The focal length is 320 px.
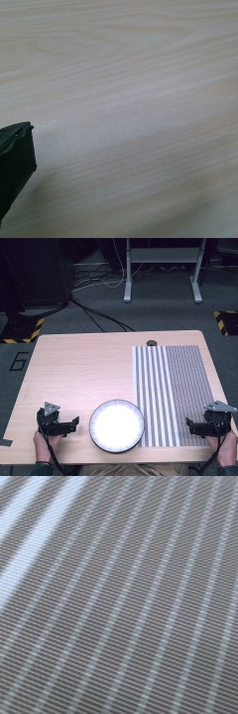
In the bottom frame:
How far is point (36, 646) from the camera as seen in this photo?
14.0 cm

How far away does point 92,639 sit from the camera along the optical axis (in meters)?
0.143

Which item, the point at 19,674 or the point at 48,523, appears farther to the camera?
the point at 48,523

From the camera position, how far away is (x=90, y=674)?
0.134 m

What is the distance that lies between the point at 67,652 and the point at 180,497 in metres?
0.118

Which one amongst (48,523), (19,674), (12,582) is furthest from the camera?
(48,523)

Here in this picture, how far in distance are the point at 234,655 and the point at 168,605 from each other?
0.121 feet

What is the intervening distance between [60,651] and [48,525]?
0.077 meters

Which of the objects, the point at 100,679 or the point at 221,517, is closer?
the point at 100,679

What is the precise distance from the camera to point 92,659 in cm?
13.8

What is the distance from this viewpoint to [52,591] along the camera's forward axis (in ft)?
0.511

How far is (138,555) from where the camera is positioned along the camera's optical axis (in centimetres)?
17.0

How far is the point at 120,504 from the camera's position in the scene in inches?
7.49

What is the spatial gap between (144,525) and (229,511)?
53 mm

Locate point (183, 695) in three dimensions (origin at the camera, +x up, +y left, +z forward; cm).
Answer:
(-4.2, -2.7, 13.1)

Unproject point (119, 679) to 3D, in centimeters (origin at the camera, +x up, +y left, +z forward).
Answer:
(-3.6, 0.0, 13.4)

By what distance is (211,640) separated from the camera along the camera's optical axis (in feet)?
0.475

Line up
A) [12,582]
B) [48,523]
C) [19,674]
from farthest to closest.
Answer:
[48,523] > [12,582] > [19,674]

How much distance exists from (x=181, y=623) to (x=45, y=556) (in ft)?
0.258

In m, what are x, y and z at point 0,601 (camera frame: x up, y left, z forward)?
(-0.003, 0.058, 0.152)

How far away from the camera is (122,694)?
13.0cm

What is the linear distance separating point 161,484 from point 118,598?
89mm
